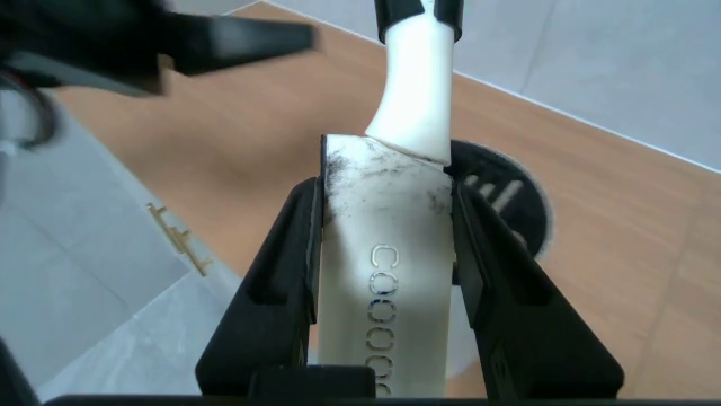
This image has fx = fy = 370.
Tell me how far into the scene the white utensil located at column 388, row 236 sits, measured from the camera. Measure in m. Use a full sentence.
The white utensil located at column 388, row 236 sits 0.120 m from the camera.

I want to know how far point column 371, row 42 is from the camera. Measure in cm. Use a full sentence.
The camera sees point column 371, row 42 at a depth of 91.2 cm.

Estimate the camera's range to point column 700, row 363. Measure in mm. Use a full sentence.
The camera sees point column 700, row 363 at a depth of 394 mm.

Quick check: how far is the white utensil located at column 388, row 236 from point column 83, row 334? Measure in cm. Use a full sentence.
The 3D distance between the white utensil located at column 388, row 236 and point column 83, row 334 comes to 137.5 cm.

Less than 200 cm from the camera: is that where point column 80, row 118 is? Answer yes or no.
yes

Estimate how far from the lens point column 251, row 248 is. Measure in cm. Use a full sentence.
The camera sees point column 251, row 248 at a depth of 50.2 cm.

